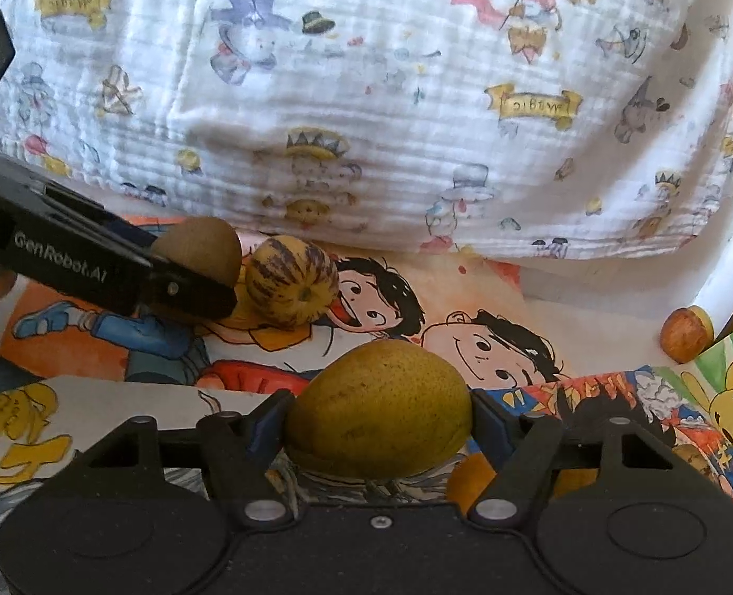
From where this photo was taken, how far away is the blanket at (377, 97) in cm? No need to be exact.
21 cm

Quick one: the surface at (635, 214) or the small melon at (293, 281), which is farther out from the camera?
The surface at (635, 214)

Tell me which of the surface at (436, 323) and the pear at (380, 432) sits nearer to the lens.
The pear at (380, 432)

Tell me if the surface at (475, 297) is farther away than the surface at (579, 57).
Yep

